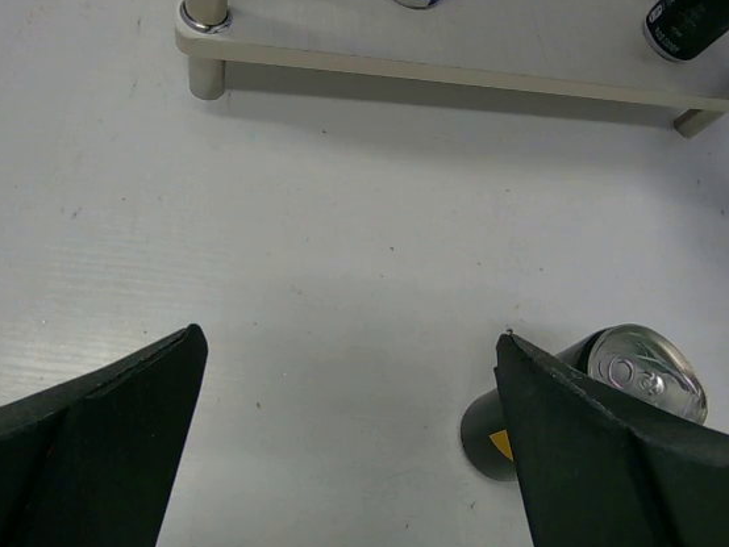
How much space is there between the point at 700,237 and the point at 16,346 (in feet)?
1.764

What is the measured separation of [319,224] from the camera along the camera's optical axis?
36.2 centimetres

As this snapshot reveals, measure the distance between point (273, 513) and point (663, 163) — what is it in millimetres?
459

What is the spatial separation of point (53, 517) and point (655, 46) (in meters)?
0.513

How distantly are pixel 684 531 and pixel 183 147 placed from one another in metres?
0.356

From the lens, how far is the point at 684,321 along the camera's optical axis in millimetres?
424

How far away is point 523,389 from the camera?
0.124 m

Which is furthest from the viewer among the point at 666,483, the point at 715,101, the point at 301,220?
the point at 715,101

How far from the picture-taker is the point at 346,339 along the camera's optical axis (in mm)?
338

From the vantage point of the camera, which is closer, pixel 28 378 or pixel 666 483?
pixel 666 483

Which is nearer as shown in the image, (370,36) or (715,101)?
(370,36)

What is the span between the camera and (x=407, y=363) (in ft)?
1.127

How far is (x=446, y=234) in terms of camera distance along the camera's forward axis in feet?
1.276

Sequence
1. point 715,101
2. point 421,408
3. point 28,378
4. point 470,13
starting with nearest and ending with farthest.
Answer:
point 28,378 → point 421,408 → point 470,13 → point 715,101

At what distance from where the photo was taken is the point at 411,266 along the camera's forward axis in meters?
0.371

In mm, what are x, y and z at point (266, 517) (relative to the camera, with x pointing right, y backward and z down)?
(-55, -288, 138)

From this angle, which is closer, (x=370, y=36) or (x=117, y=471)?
(x=117, y=471)

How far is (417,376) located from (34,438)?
284 millimetres

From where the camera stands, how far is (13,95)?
33.5cm

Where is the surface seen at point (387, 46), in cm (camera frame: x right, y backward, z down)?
(1.6, -35.2, -15.5)

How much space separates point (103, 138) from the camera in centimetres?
34.1

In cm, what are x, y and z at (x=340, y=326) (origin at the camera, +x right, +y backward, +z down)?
(-1.6, -34.0, 3.5)

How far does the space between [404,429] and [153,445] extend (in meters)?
0.233
